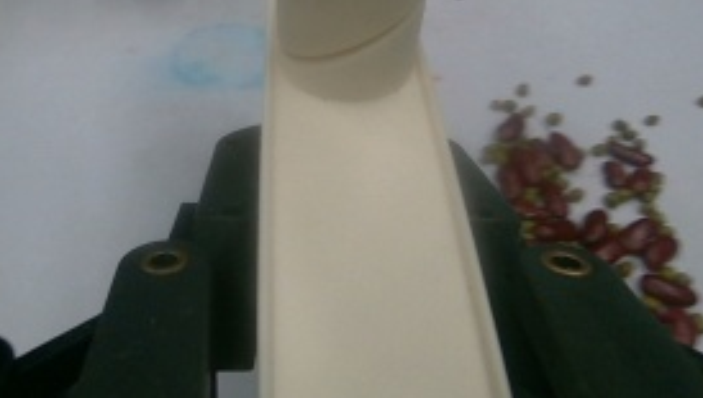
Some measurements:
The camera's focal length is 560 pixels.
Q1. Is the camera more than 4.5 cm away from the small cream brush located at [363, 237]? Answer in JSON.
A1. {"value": true}

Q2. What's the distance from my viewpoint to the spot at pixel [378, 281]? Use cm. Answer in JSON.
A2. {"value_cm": 7.6}

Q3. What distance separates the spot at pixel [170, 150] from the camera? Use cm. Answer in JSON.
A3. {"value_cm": 19.3}

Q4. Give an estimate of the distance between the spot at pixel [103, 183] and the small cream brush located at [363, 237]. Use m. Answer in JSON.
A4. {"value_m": 0.133}

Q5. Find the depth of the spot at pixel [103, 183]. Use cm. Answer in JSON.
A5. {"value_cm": 18.1}

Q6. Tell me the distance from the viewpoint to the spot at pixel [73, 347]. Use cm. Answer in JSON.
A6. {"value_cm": 6.8}

